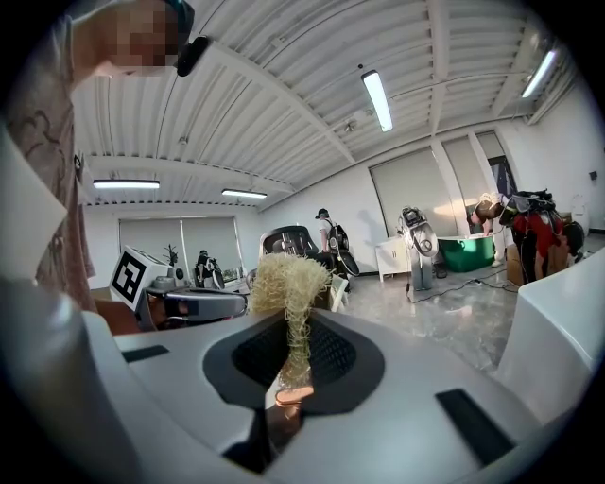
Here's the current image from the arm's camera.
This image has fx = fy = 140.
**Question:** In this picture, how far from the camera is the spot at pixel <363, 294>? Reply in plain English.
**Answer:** It's about 7.4ft away.

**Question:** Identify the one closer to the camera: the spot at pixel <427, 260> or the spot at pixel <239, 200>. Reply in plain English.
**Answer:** Pretty sure it's the spot at pixel <427, 260>.

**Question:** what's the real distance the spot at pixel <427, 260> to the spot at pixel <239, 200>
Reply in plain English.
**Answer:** It comes to 16.5ft.

